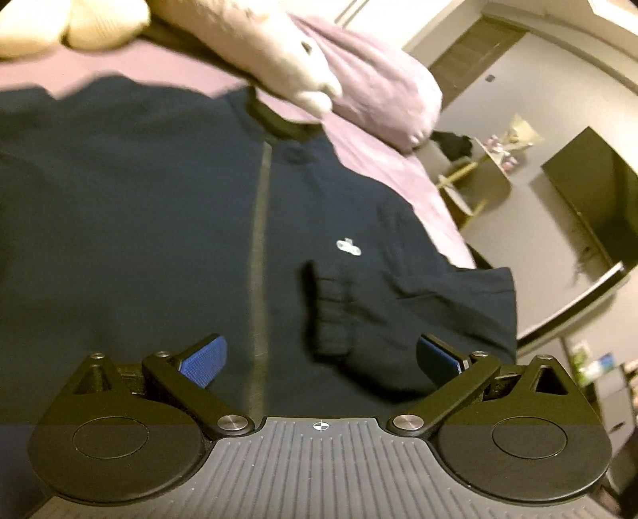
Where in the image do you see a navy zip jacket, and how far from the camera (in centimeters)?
(160, 200), 20.7 centimeters

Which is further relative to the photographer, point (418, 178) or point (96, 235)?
point (418, 178)

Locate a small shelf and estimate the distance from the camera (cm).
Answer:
(479, 180), 205.5 cm

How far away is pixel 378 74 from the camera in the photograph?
0.629 metres

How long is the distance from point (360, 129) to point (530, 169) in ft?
5.950

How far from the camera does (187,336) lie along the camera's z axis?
0.164 m

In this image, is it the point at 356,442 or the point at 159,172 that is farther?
the point at 159,172

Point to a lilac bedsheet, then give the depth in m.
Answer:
(399, 172), 0.658 m

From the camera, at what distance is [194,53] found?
441 mm

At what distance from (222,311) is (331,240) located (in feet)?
0.511

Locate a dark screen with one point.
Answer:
(590, 192)

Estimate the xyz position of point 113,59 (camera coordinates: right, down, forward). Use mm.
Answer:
(-324, -320, 296)

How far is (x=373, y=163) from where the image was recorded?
59.0cm

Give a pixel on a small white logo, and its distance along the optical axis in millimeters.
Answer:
[348, 246], 325 millimeters

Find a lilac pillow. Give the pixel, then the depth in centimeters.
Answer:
[379,92], 64.2 centimeters

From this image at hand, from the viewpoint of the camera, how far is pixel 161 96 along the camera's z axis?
256mm

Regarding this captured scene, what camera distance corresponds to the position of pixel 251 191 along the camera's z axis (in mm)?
290

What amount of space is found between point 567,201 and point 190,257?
205.4cm

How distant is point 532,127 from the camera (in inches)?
68.79

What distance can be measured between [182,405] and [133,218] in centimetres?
16.7

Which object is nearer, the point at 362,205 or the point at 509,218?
the point at 362,205

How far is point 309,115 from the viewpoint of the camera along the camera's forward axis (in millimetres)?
539

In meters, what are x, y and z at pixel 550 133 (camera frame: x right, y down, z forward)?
(1.751, -0.991, 1.595)
